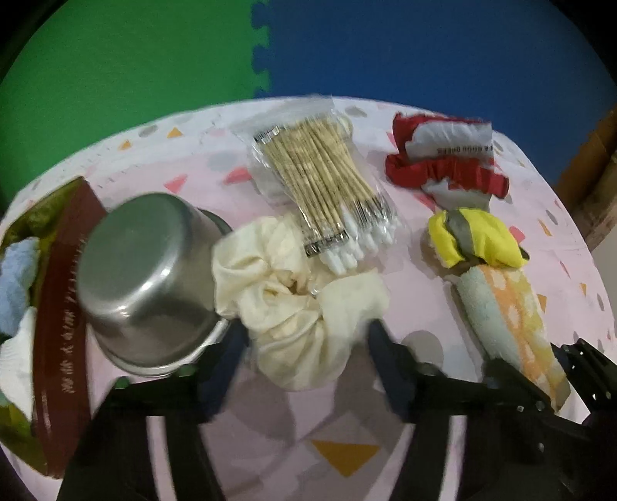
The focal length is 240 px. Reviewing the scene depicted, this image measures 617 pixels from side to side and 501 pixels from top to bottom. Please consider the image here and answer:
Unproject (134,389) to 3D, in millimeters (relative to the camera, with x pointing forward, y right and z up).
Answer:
(56, -58, -43)

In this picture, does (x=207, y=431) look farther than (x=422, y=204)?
No

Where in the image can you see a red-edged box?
[58, 328]

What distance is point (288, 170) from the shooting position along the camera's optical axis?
0.420 ft

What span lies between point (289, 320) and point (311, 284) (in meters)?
0.021

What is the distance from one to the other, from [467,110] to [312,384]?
515 mm

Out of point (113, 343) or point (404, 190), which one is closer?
point (113, 343)

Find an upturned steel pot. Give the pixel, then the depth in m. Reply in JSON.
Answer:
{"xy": [150, 281], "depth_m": 0.096}

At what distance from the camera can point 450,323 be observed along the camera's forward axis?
0.133 metres

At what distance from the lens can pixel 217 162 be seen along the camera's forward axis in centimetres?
20.2

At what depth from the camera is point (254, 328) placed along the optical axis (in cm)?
10.3

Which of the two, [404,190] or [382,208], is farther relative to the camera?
[404,190]

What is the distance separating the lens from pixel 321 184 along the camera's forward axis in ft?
0.405

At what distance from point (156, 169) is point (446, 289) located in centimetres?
28.3

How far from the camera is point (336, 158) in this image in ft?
0.426

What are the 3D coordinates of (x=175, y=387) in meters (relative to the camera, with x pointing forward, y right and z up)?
(0.062, -0.043, -0.041)

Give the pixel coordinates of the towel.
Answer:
(513, 308)

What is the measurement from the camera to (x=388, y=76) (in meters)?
0.272

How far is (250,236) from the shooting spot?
0.423 ft

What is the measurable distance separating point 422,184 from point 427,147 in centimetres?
3.6

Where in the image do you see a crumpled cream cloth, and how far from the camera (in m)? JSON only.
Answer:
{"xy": [297, 301], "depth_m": 0.113}
